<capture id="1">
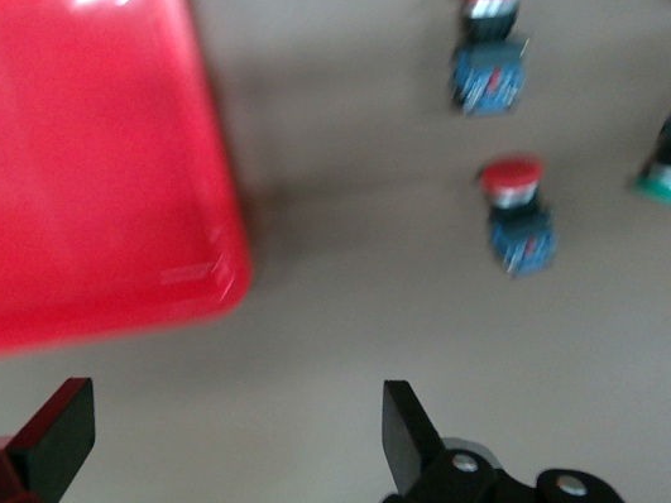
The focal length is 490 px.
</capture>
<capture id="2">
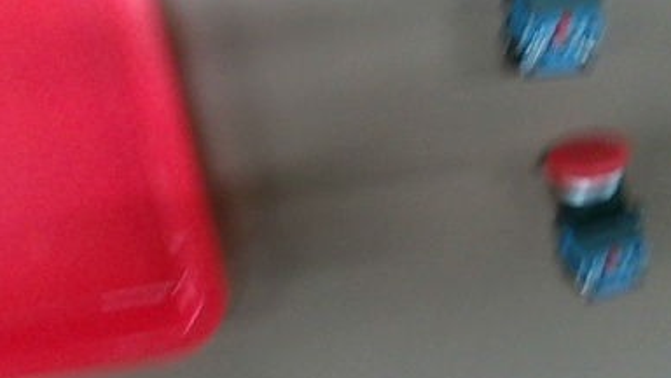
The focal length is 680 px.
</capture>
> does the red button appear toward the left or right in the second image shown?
right
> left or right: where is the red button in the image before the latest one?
right
